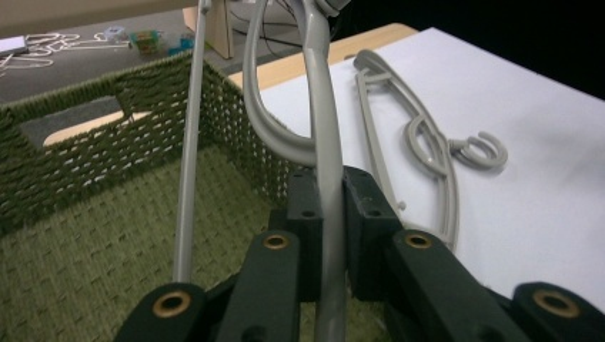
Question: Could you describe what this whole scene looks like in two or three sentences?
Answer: Black gripper fingers with brass-coloured fittings are around a grey plastic hanger, above a green woven basket. Another grey hanger lies on a white surface to the right. In the background, pale cords or similar thin items and a few small colourful objects are scattered on a grey surface.

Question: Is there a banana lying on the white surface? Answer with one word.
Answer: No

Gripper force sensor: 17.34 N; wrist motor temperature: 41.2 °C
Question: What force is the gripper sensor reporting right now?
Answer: 17.34 N

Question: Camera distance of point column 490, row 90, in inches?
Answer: 22.0 inches

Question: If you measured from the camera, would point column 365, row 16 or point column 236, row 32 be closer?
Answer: point column 365, row 16

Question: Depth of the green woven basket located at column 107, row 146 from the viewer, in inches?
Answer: 12.7 inches

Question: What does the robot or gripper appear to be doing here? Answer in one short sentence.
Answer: It seems to be moving grey plastic hangers to or from a basket.

